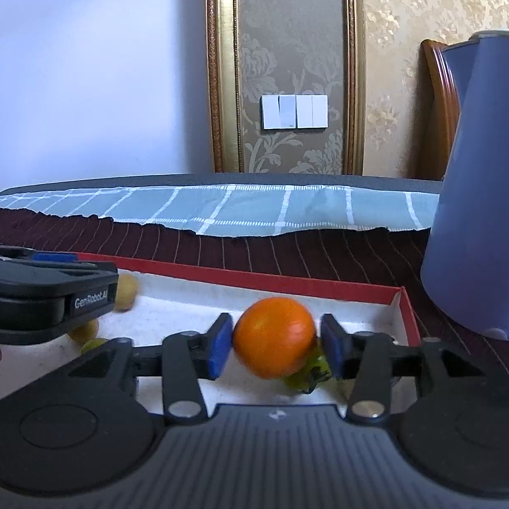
Which way the blue kettle seen at x=508, y=237 moves to reach the orange seen at x=273, y=336, left or right in the image: left.
Judged by distance to the camera, the blue kettle seen at x=508, y=237 versus the orange seen at x=273, y=336 is farther.
Looking at the image, the orange seen at x=273, y=336 is positioned relative to the blue kettle seen at x=508, y=237 in this vertical direction: down.
